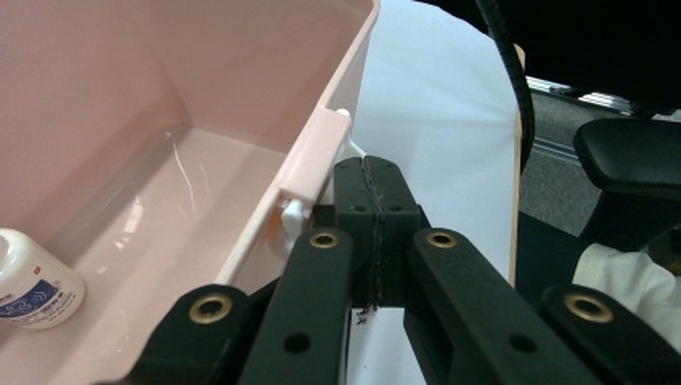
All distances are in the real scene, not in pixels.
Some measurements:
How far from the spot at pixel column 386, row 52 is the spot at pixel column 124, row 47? 24.2 cm.
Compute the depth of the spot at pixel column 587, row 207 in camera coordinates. 103.6 cm.
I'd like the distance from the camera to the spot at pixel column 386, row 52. 36.4 cm.
